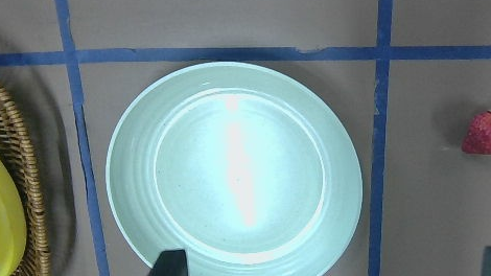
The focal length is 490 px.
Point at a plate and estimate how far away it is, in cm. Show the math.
Pixel: (234, 180)
Edges: (123, 112), (345, 250)
Span in the image = √((345 − 123)² + (250 − 112)²) = 261 px
True span ≈ 19.5 cm
Distance from the camera = focal length × true span ÷ span in the image = 490 × 19.5 ÷ 261 = 36.6 cm
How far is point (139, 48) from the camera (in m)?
0.367
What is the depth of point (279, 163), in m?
0.380
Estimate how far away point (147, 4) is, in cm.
35.6
